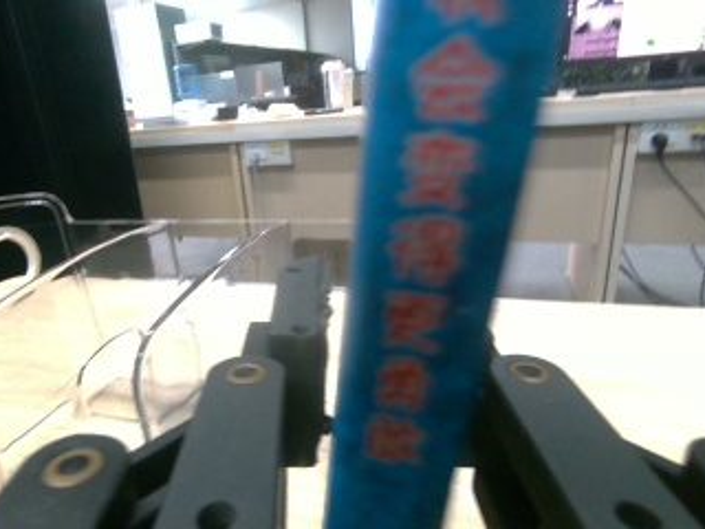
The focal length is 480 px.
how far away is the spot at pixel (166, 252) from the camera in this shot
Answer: around 0.29 metres
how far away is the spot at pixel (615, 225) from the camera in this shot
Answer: around 1.40 metres
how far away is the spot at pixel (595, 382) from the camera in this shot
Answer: around 0.32 metres
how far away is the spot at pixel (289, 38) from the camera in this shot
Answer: around 3.35 metres
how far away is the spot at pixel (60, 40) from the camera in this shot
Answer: around 1.30 metres
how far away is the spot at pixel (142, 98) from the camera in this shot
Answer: around 3.37 metres
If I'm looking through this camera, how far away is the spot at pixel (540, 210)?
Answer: around 1.42 metres
